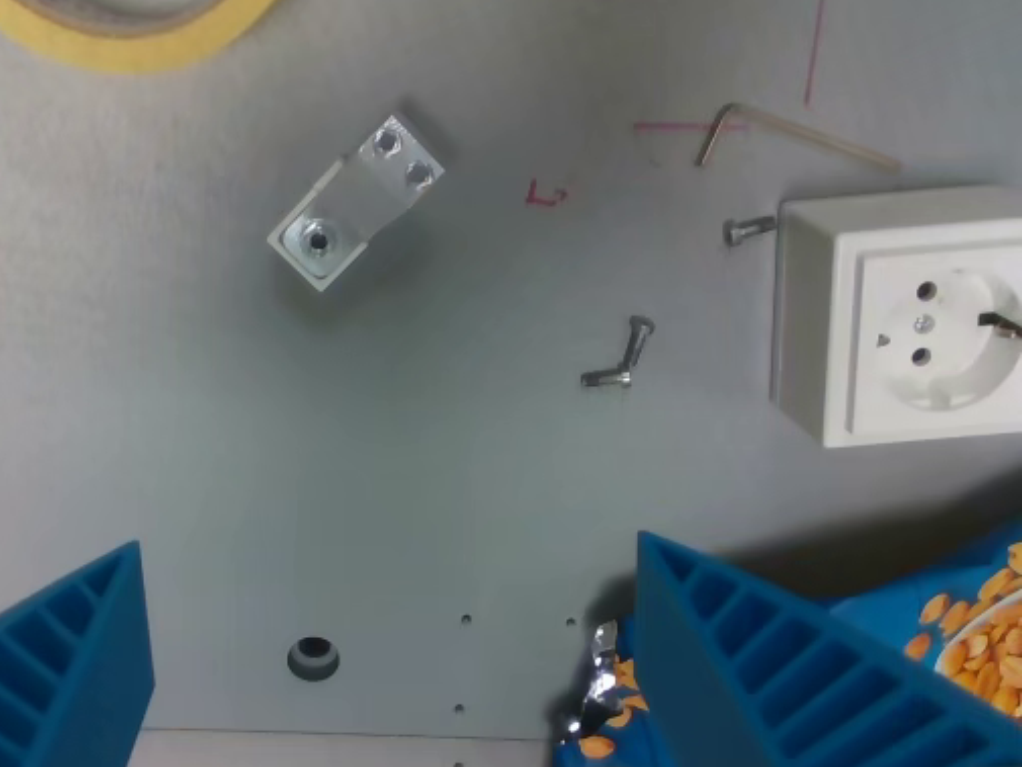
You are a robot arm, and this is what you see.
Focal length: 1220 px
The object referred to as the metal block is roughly 5.2 centimetres long.
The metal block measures 2.1 centimetres across.
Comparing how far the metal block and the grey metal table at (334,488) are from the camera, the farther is the grey metal table.
